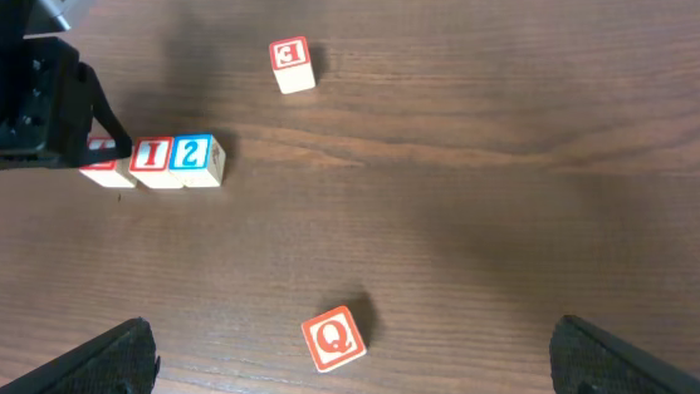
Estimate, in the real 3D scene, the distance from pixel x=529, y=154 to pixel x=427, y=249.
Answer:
Roughly 4.3 inches in a straight line.
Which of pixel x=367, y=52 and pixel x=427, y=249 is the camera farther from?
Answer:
I'd go with pixel x=367, y=52.
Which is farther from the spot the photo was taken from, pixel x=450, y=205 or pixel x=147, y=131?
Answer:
Pixel x=147, y=131 is farther.
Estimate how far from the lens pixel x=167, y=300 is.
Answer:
That's 11.3 inches.
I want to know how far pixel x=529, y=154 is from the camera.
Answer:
Depth: 12.1 inches.
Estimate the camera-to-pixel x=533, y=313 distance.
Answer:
Somewhere near 10.4 inches.
